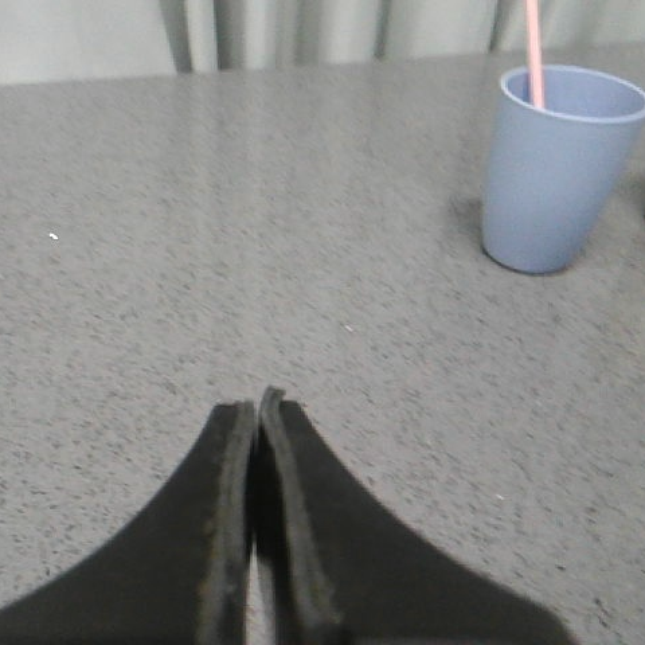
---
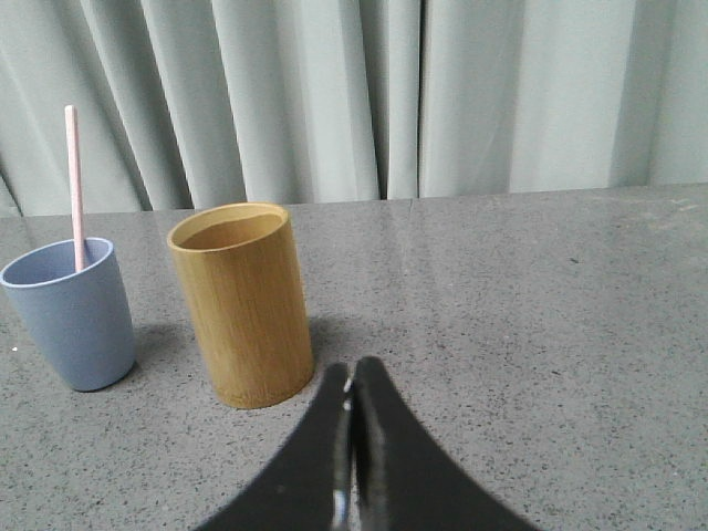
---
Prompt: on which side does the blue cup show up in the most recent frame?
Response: left

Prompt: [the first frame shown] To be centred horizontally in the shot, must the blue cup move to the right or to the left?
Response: left

